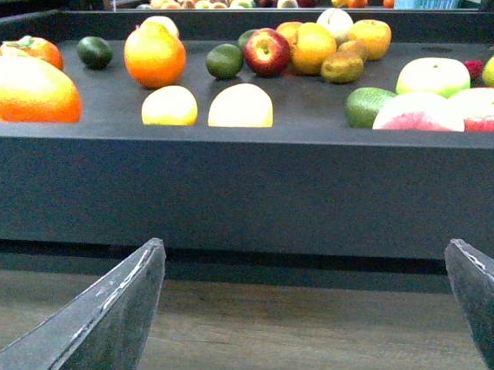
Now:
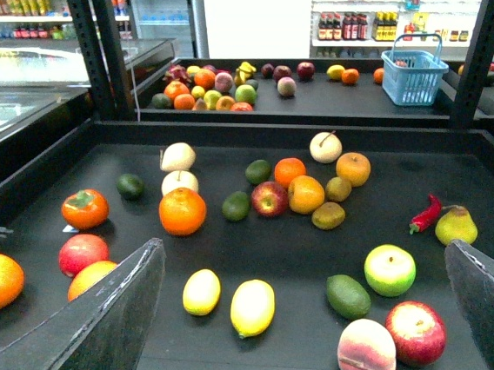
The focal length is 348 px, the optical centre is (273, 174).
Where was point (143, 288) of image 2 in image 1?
on the gripper
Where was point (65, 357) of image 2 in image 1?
on the gripper
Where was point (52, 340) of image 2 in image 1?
on the gripper
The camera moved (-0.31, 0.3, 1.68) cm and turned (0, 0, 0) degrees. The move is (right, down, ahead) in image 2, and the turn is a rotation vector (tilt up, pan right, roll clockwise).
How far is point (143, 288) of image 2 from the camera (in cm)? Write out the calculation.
Same point in image 1: it moves with the camera, so can't triangulate
Depth by eye ≈ 8.5 cm
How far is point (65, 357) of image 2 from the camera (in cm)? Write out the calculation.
Same point in image 1: it moves with the camera, so can't triangulate
Depth by eye ≈ 6.0 cm
